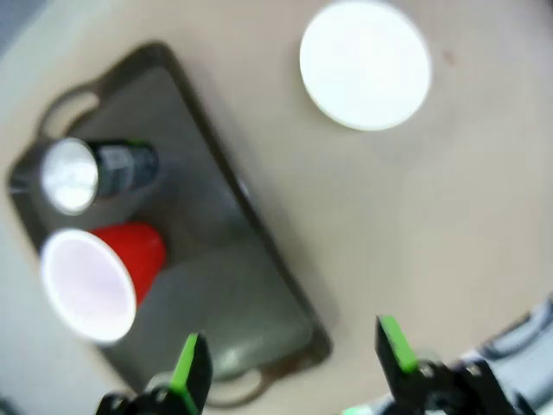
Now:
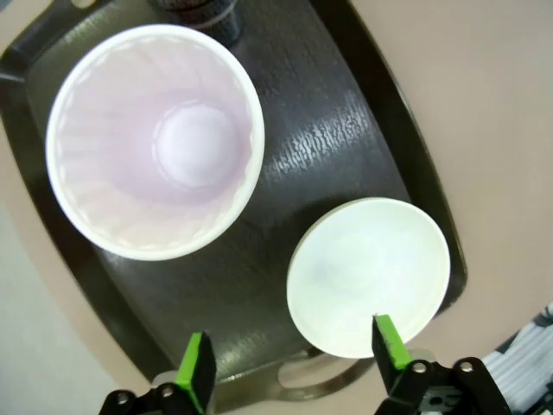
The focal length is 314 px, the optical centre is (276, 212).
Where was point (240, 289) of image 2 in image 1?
[176, 333]
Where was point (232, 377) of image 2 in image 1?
hidden
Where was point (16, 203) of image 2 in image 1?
[37, 267]
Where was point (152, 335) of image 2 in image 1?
[128, 354]
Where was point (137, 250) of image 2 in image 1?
[93, 331]
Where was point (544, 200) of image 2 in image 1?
[440, 277]
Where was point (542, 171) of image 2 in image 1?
[436, 253]
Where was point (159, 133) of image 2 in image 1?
hidden
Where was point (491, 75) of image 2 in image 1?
[375, 176]
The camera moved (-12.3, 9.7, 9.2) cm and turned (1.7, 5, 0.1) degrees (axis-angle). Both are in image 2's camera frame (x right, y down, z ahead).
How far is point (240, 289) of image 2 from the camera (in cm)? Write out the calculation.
Match in image 1: (176, 333)
Lens distortion: too large to triangulate
Estimated depth ~ 24.2 cm
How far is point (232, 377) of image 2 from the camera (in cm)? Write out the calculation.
Match in image 1: hidden, so can't triangulate
Estimated depth ~ 26.1 cm
